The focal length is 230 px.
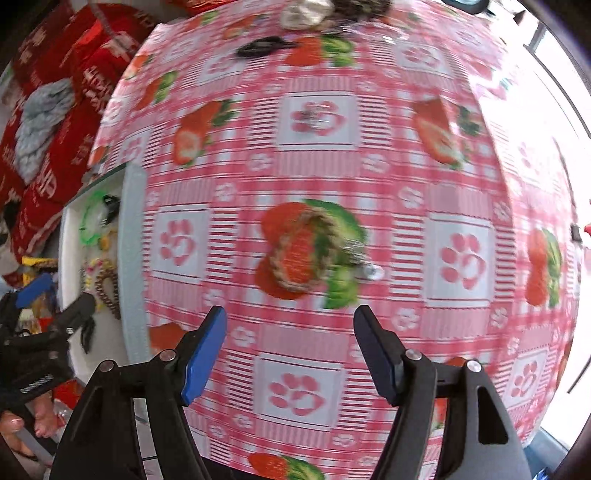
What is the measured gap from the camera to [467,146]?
14.7cm

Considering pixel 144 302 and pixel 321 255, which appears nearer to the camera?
pixel 321 255

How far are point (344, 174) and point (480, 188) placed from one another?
0.420 feet

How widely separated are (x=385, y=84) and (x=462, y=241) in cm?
17.0

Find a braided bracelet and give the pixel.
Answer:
[306,251]

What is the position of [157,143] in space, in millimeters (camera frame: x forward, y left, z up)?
(226, 166, 136)

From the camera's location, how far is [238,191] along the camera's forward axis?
0.191 meters

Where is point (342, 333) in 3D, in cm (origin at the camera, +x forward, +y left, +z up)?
(16.1, -4.0, -6.2)

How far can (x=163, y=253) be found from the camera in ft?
0.670

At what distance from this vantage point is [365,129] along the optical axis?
0.171 metres

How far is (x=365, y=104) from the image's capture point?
17.3 centimetres

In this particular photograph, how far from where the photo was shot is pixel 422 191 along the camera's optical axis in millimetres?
156

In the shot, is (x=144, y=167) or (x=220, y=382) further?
(x=144, y=167)

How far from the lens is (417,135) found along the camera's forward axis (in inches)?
6.29

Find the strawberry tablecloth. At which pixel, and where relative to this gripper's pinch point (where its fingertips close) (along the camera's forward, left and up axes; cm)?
(369, 177), offset (3.8, -6.3, 9.6)

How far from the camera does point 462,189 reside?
0.147m

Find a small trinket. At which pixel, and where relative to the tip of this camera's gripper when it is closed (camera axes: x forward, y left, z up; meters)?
(314, 116), offset (0.053, -0.022, 0.162)

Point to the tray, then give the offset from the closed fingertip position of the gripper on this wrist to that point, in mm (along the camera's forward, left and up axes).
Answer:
(131, 258), offset (64, 164, 30)

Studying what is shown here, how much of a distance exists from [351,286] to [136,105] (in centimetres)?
41.6

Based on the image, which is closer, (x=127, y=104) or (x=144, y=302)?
(x=144, y=302)

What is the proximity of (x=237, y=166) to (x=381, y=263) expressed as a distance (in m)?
0.148
